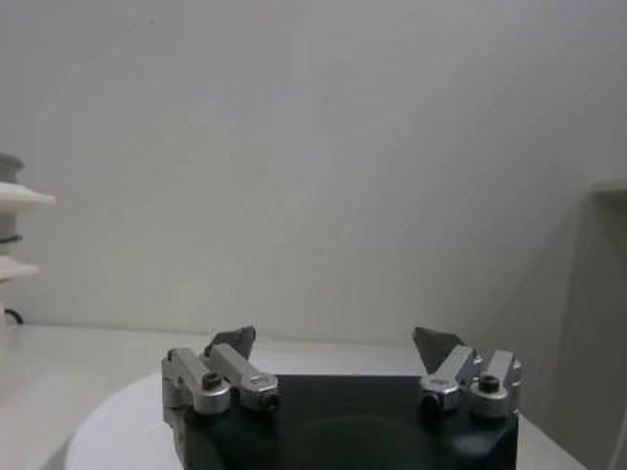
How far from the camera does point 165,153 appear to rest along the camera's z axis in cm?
63.1

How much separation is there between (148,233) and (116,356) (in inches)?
7.95

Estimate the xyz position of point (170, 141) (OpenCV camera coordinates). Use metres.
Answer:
(-0.216, -0.141, 0.631)

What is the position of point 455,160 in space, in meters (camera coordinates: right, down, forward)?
(0.224, -0.118, 0.657)

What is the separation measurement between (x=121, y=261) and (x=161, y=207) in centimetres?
10.2

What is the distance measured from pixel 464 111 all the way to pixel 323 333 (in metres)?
0.413

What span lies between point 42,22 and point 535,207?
0.806 m

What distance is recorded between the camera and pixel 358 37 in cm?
64.0

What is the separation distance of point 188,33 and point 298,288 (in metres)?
0.418

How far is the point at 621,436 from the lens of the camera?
70.5cm

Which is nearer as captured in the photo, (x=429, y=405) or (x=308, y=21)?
(x=429, y=405)

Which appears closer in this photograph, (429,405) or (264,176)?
(429,405)

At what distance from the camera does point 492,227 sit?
0.667 meters

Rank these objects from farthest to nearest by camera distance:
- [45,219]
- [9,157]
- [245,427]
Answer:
1. [45,219]
2. [9,157]
3. [245,427]

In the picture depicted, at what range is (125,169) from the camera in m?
0.629

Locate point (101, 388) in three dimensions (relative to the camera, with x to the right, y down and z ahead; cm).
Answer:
(-21.2, 15.3, 41.5)

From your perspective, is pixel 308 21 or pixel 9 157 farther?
pixel 308 21

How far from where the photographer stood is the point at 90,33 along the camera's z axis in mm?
619

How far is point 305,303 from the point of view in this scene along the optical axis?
655 mm

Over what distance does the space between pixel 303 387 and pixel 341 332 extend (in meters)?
0.525

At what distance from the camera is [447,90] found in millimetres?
651

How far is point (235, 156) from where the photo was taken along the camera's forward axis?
637 mm

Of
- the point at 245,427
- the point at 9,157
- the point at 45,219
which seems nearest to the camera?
the point at 245,427
